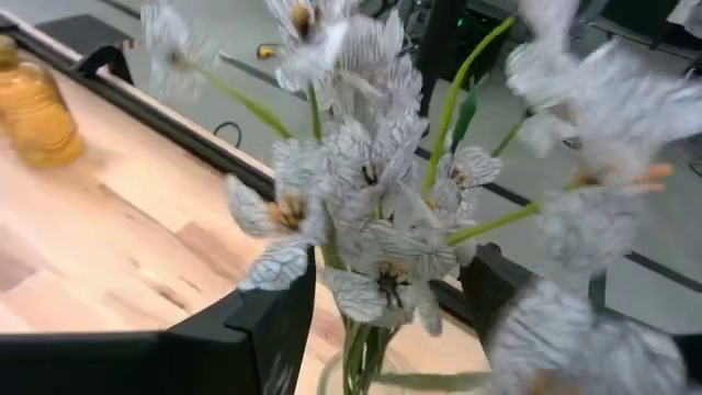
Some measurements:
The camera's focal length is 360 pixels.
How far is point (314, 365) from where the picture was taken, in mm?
roughly 313 millimeters

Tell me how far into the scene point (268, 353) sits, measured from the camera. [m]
roughly 0.064 meters

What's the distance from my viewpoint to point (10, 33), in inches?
roughly 20.1 inches

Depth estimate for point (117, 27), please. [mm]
roughly 2217 millimeters

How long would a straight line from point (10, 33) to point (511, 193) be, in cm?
roughly 210.1 centimeters

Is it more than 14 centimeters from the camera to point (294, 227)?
no

